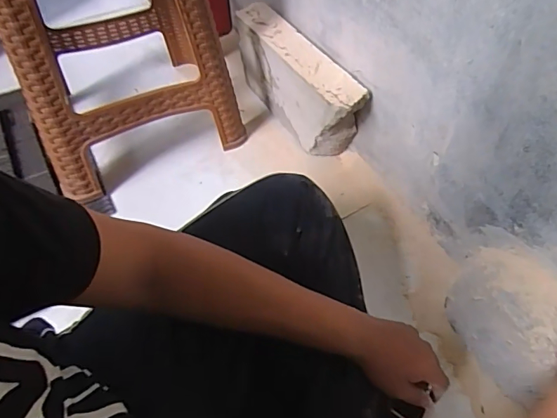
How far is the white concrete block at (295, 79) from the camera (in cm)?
92.6
